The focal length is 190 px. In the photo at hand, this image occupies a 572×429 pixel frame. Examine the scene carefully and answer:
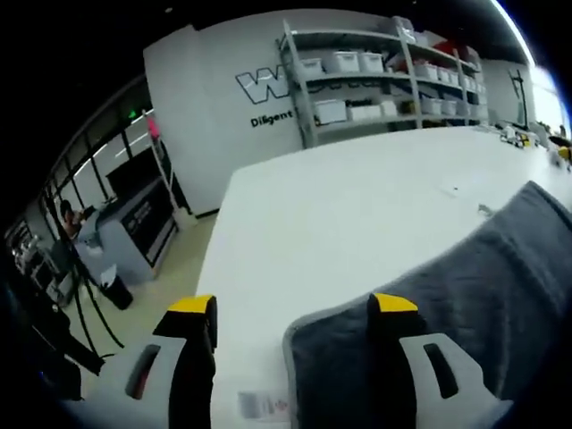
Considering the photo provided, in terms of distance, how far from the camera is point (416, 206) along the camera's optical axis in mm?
263

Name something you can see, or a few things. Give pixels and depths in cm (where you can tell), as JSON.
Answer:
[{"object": "grey towel", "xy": [466, 295]}, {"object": "white table", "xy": [339, 214], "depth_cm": 30.2}]

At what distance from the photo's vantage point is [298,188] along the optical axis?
0.437 meters

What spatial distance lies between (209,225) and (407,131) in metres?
2.135

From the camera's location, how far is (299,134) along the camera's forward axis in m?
2.278

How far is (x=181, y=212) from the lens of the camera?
83.71 inches

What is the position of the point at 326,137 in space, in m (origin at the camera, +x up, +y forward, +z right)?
(0.991, 2.297, 0.483)

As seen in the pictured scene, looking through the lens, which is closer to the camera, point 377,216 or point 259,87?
point 377,216

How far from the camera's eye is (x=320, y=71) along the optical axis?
1.583 m

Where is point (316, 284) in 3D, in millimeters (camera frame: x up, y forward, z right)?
(-77, 197, 30)

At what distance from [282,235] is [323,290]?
0.125m

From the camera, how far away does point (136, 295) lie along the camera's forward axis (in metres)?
1.251

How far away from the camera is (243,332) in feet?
0.529

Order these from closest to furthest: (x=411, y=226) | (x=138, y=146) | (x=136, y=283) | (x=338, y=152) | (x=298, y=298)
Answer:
1. (x=298, y=298)
2. (x=411, y=226)
3. (x=338, y=152)
4. (x=136, y=283)
5. (x=138, y=146)

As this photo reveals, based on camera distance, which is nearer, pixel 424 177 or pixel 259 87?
pixel 424 177

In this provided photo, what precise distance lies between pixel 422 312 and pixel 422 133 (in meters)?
0.929

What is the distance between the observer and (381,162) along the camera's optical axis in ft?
1.535

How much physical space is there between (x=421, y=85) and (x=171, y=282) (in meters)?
4.498
